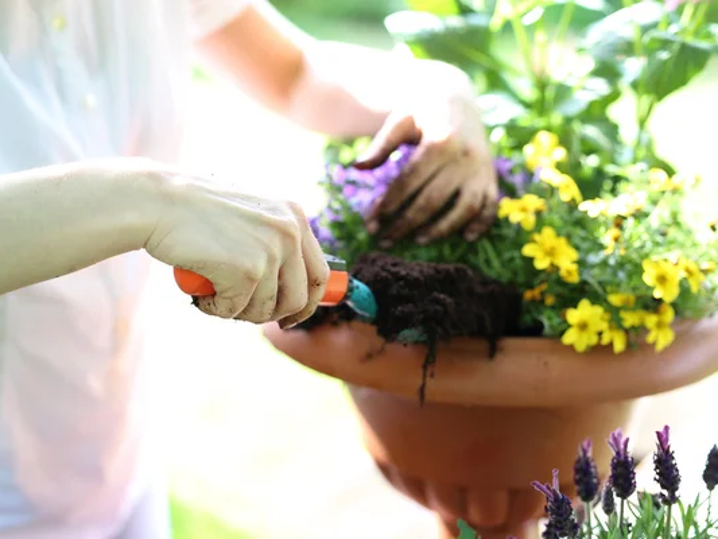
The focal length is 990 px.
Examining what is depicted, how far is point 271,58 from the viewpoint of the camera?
1.15 m

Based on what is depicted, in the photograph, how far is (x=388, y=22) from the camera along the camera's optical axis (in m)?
1.29

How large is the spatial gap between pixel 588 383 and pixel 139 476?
52 cm

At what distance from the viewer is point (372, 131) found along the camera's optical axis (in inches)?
44.5

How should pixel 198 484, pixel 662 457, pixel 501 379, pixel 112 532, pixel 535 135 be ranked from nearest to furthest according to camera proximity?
pixel 662 457 → pixel 501 379 → pixel 112 532 → pixel 535 135 → pixel 198 484

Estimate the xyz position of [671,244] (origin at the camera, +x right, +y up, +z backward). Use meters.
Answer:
(0.33, 0.03, -1.04)

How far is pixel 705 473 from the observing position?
0.66m

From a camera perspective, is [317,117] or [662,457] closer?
[662,457]

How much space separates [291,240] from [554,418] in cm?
42

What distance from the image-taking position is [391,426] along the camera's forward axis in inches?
40.9

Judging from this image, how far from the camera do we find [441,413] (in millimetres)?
991

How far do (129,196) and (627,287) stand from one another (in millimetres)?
533

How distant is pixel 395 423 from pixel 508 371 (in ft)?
0.51

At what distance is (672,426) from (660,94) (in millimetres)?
822

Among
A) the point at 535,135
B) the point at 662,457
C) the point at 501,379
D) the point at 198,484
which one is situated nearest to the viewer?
the point at 662,457

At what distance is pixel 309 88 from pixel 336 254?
194mm

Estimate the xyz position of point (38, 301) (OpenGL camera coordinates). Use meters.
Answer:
(-0.30, -0.03, -0.93)

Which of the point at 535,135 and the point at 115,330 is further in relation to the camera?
the point at 535,135

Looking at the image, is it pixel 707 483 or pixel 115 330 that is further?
pixel 115 330

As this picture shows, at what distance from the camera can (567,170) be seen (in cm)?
126

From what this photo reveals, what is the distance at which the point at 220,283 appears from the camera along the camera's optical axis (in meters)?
0.65

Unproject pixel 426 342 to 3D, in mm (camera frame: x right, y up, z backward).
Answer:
(63, -69, -930)

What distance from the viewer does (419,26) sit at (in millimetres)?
1297
